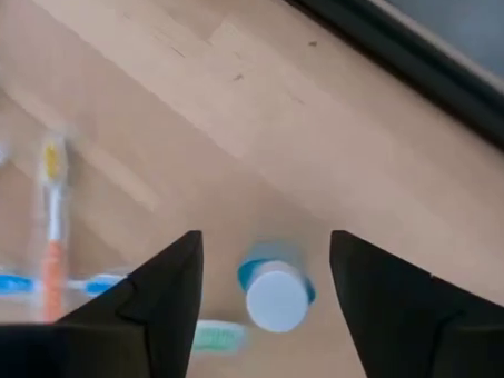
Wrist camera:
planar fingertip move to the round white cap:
Right: 0 inches, down: 1 inch
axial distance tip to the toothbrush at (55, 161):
5 inches
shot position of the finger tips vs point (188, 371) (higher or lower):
Higher
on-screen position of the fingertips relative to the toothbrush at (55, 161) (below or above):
Below
